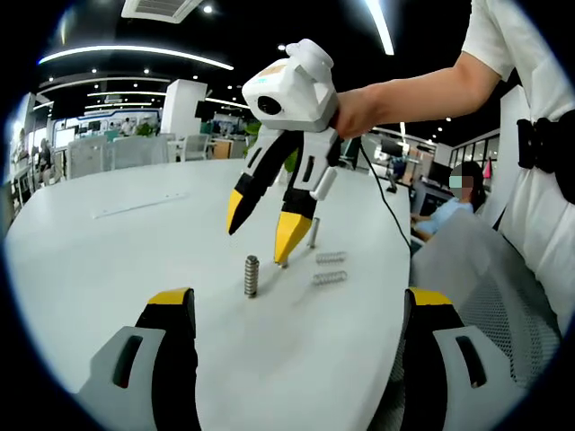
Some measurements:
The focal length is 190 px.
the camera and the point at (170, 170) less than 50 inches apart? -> yes
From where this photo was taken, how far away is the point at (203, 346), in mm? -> Depth: 135 millimetres.
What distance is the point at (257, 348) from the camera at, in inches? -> About 5.9 inches.
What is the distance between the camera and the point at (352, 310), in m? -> The depth is 0.218 metres.
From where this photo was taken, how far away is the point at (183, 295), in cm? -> Its depth is about 8.5 centimetres.
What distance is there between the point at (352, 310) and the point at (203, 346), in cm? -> approx 18.5 centimetres
